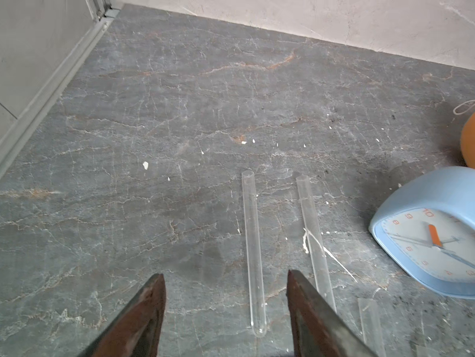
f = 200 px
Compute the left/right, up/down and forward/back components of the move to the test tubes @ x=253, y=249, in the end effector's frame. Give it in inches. In the end effector's own frame, reaching the test tubes @ x=253, y=249 takes a move of 1.1 inches to the right, 3.0 inches down and 3.7 inches forward.
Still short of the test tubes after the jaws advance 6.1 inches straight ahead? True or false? False
